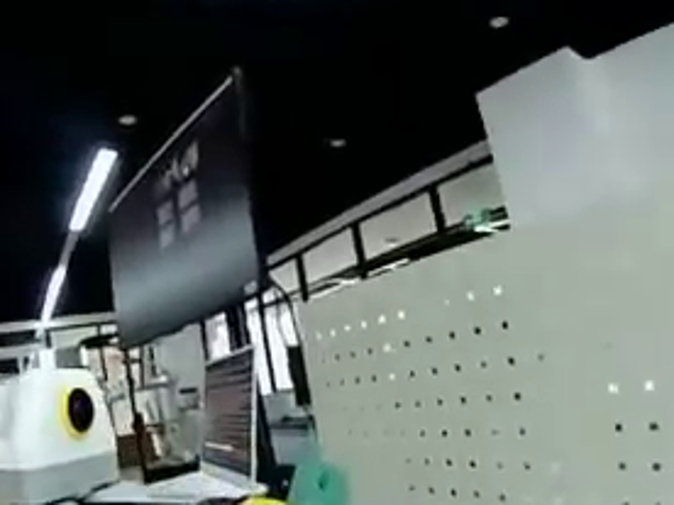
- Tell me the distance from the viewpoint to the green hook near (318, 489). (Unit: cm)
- Its depth is about 19 cm.
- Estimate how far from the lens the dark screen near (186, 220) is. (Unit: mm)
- I'd say 867 mm.
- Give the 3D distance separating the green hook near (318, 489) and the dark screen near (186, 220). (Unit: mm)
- 736 mm or so.
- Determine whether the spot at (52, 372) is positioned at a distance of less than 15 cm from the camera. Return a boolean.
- False
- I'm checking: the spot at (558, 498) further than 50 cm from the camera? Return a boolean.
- False
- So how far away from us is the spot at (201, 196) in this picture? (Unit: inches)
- 33 in from the camera.
